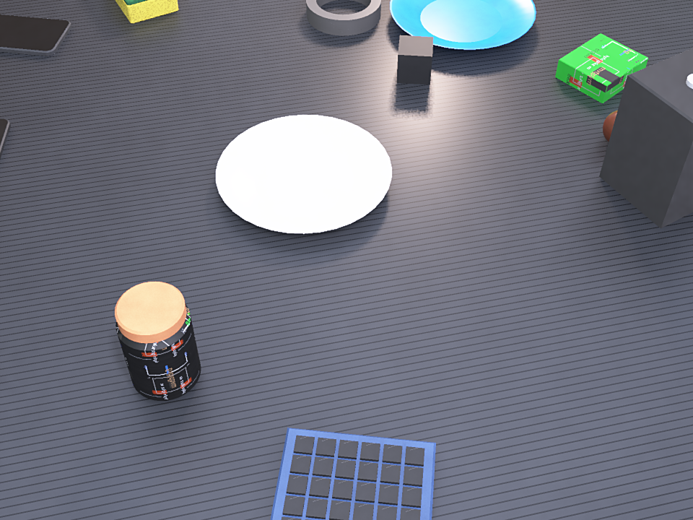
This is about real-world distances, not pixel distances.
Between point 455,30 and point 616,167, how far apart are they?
0.34 meters

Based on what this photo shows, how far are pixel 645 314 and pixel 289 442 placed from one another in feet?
1.24

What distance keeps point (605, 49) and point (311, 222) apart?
470 mm

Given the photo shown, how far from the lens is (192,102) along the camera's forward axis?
3.654 ft

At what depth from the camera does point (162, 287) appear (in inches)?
30.51

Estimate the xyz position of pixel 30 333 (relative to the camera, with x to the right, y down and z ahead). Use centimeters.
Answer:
(-30.7, 7.1, 87.0)

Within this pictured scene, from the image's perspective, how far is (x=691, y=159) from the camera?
897 mm

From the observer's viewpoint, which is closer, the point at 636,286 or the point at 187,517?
the point at 187,517

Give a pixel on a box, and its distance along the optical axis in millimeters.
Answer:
(600, 67), 1115 millimeters

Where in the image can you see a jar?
[157, 340]

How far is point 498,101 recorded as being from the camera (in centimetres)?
111.4

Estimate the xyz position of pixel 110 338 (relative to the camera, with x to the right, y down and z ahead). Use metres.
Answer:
(-0.228, 0.076, 0.866)

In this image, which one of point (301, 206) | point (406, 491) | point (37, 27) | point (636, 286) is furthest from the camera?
point (37, 27)

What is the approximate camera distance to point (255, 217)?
0.95m

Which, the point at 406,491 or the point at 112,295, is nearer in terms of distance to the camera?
the point at 406,491

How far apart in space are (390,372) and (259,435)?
0.447 feet

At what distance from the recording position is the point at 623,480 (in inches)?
30.04

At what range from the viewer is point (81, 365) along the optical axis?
2.771 ft

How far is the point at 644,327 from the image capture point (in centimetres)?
87.4
